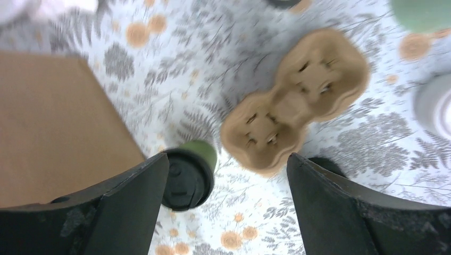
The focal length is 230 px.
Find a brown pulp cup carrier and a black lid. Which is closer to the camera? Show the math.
Brown pulp cup carrier: pixel (323, 71), depth: about 33.1 cm
Black lid: pixel (190, 181), depth: about 29.4 cm
Compare the depths: 29.4 < 33.1
Closer to the camera: black lid
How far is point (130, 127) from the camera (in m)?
0.425
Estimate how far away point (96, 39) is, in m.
0.398
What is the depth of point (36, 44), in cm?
41.7
